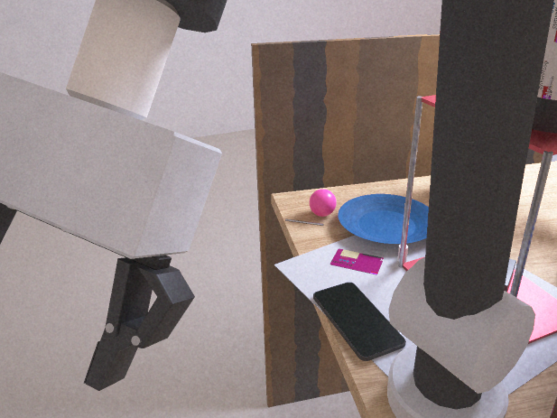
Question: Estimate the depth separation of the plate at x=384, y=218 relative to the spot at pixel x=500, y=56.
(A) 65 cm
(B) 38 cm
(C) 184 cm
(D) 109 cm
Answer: A

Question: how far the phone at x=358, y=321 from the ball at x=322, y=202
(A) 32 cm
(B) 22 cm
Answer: A

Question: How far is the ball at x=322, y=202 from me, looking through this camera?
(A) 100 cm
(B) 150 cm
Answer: A

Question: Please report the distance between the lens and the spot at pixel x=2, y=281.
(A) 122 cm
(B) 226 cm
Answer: B

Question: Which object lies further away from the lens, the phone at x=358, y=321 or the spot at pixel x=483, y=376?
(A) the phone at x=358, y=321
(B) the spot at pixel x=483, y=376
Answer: A

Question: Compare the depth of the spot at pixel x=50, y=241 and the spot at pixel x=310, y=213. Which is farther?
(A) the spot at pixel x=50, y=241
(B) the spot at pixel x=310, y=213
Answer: A

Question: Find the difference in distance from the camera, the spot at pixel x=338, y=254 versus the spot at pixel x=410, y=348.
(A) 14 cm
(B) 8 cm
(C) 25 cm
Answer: C

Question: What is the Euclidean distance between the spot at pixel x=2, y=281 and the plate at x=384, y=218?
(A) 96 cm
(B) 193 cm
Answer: B

